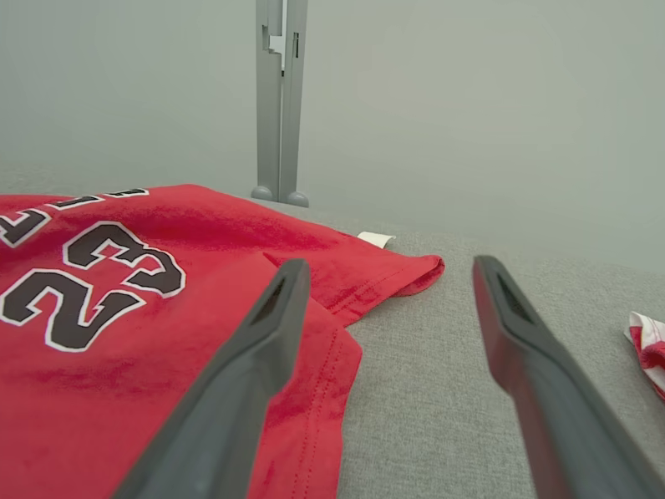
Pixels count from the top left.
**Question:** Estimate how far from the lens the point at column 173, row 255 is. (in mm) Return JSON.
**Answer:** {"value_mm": 302}

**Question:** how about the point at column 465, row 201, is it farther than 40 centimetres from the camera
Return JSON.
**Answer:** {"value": true}

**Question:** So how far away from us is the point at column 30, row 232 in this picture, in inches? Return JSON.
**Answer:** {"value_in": 10.6}

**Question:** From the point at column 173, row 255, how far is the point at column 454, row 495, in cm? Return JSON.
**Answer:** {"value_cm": 23.1}

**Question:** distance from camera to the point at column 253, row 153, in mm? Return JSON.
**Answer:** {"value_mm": 735}

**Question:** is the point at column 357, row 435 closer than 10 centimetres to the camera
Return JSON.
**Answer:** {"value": false}

